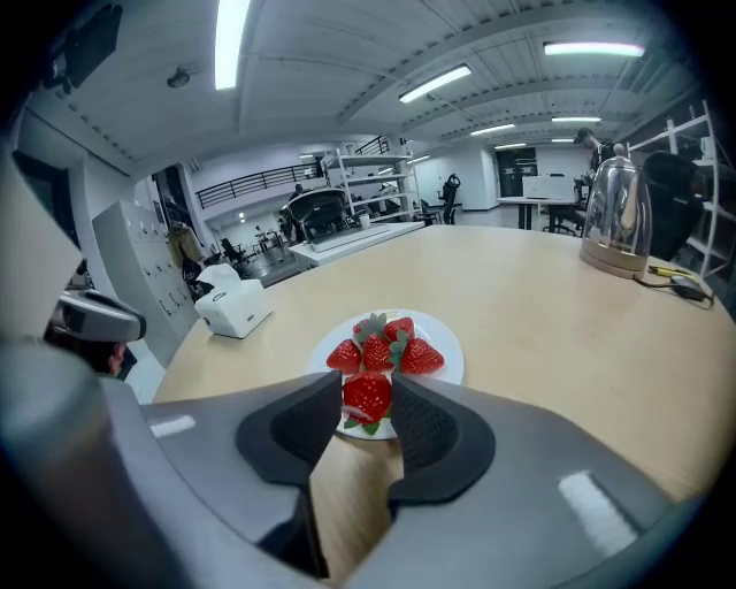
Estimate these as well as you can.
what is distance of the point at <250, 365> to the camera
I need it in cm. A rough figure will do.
Roughly 20 centimetres.
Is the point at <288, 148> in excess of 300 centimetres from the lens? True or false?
True
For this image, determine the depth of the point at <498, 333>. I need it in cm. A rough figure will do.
Around 16 centimetres.
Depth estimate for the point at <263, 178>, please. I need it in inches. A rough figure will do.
About 206 inches.
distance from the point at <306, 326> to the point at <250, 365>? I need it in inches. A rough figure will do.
Estimated: 4 inches.
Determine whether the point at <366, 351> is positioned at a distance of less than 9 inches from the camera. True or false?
True
